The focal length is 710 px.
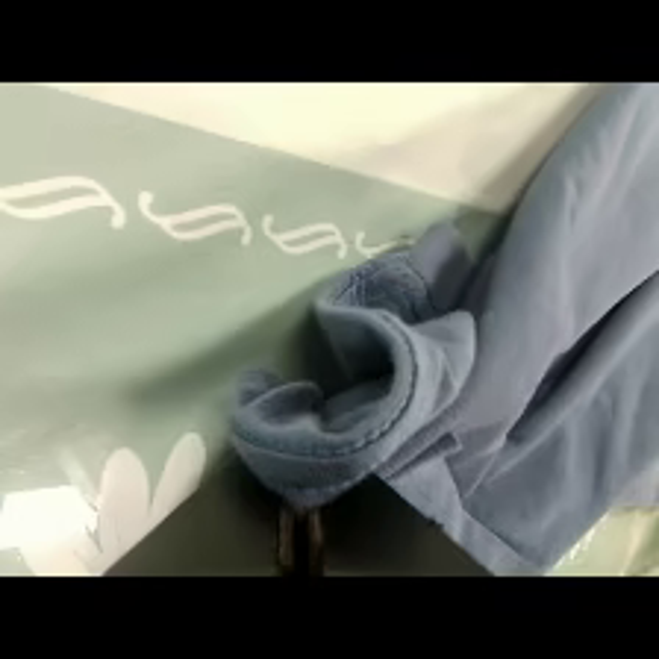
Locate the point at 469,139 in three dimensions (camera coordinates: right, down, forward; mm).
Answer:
(51, -63, 223)

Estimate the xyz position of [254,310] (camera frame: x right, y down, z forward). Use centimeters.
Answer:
(-1.4, -0.8, 18.3)

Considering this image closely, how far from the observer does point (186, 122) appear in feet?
0.499

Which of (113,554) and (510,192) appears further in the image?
(510,192)

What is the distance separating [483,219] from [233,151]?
11.0 centimetres

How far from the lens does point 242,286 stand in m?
0.178

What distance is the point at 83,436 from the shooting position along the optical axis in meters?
0.161

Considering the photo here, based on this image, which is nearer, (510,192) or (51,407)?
(51,407)

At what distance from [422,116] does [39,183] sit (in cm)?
11.4

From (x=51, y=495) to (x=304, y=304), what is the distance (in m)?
0.081

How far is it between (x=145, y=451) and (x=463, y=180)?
0.131 m

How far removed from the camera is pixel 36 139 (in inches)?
5.20

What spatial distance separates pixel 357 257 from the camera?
0.204 meters

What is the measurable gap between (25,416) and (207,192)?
0.063 meters

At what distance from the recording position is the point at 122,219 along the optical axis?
0.149m

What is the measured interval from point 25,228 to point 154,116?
0.116ft

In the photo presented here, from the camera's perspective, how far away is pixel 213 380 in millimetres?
182

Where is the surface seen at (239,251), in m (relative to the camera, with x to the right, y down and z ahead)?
(-0.017, -0.022, 0.173)

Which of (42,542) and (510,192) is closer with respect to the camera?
(42,542)

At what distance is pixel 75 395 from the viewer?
156mm

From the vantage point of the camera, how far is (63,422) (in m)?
0.156
